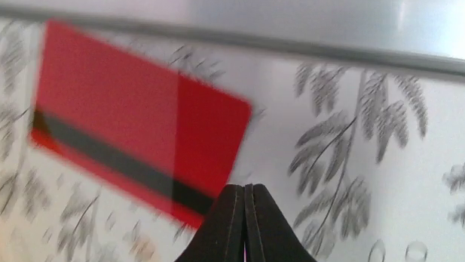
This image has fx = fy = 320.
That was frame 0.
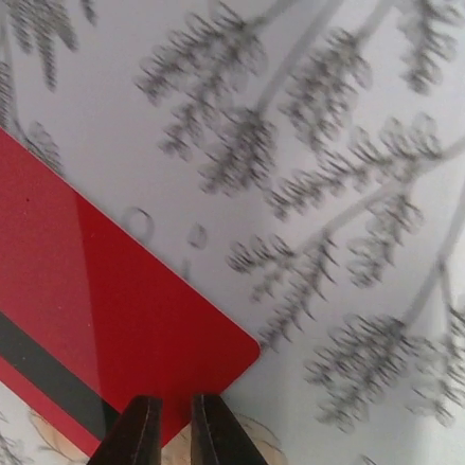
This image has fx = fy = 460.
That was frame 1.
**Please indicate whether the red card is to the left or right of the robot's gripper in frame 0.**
Left

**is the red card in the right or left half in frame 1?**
Left

